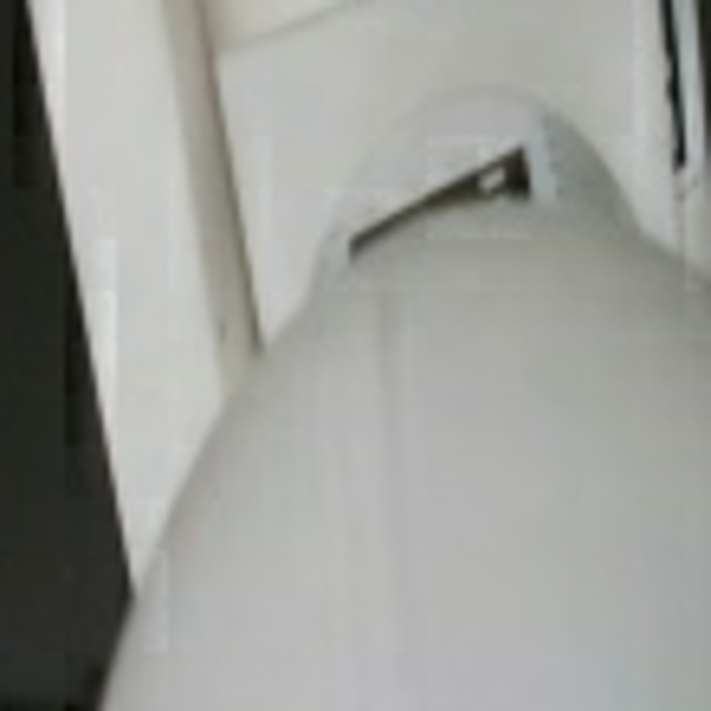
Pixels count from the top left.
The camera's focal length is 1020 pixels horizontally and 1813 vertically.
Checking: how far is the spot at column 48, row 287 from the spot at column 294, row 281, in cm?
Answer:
8.9cm.
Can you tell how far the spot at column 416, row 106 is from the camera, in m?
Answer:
0.125m.
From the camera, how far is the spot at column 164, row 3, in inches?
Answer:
6.5in.
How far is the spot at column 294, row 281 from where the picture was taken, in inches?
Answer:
5.1in.
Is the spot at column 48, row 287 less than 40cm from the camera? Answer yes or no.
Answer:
Yes.
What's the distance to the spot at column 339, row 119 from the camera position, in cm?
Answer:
12.6cm.
